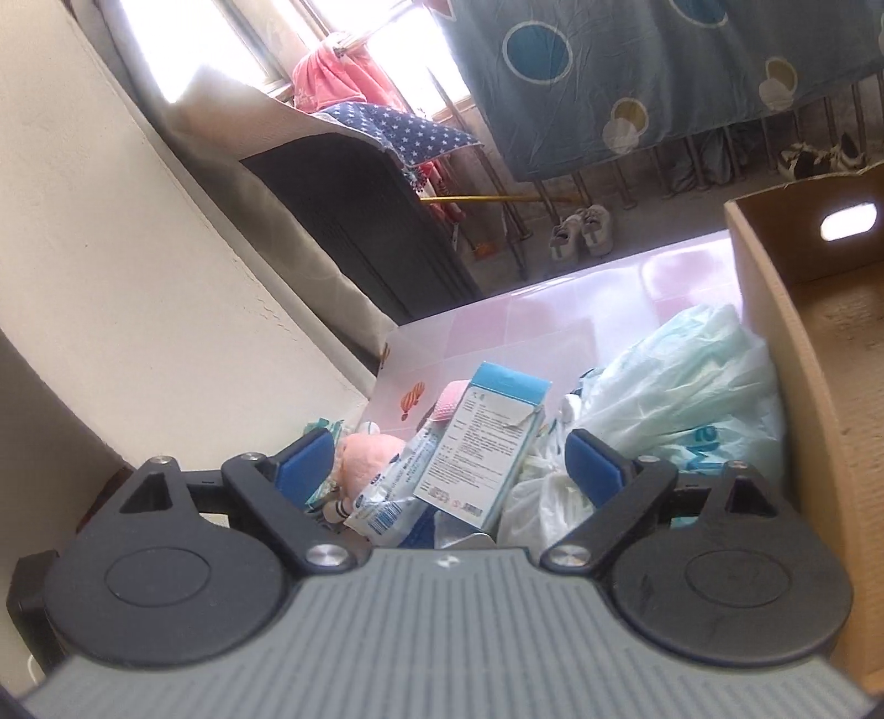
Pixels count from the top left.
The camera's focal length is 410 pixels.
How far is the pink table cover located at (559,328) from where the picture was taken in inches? Measured from the camera, the pink table cover located at (559,328) is 19.9 in away.
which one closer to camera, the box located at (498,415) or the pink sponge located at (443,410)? Looking at the box located at (498,415) and the pink sponge located at (443,410), what sits nearer the lens is the box.
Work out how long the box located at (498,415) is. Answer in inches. The true length of the box located at (498,415), not its pixel size, is 5.4 in.
